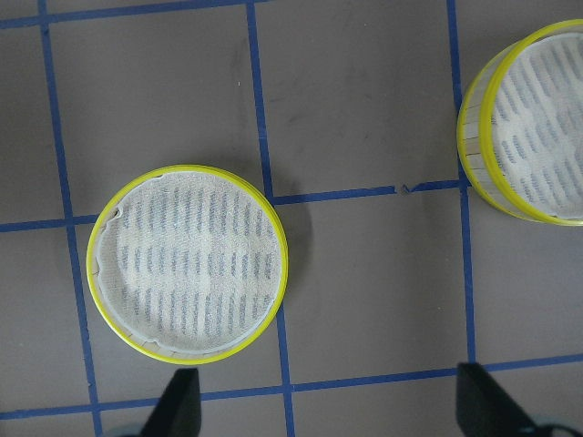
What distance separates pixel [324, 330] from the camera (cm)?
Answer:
53.0
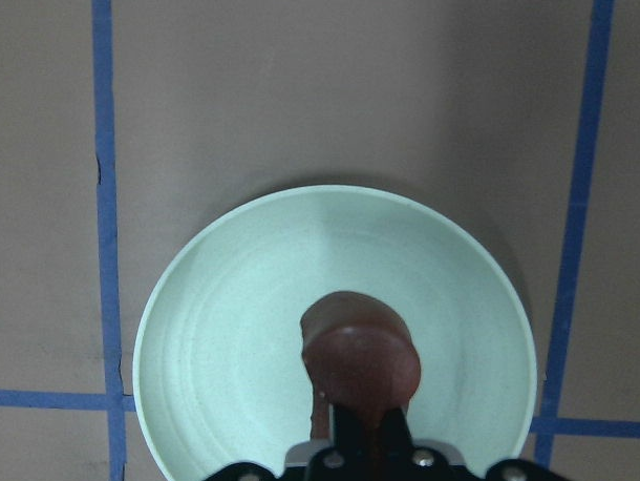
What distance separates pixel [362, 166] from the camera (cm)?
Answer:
24.8
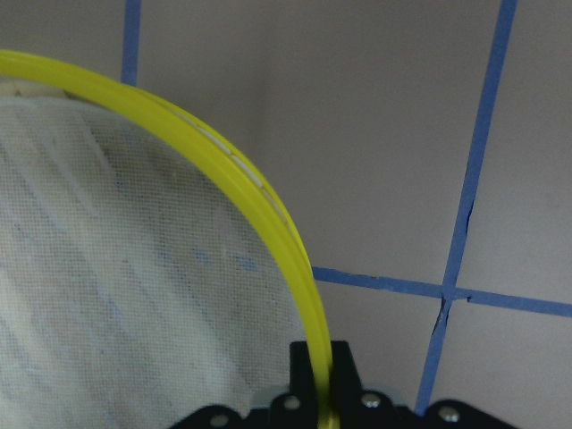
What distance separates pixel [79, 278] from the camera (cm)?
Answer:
17.0
